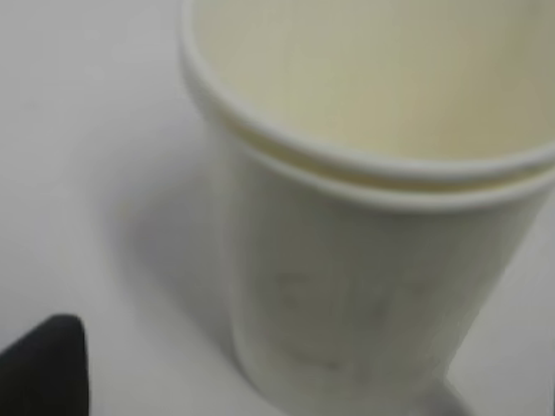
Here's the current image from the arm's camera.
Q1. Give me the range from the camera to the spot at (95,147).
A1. 207 millimetres

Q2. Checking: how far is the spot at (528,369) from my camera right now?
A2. 158 millimetres

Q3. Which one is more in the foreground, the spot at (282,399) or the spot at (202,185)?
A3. the spot at (282,399)

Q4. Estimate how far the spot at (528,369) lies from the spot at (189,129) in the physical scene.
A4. 117 millimetres

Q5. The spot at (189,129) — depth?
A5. 215 millimetres

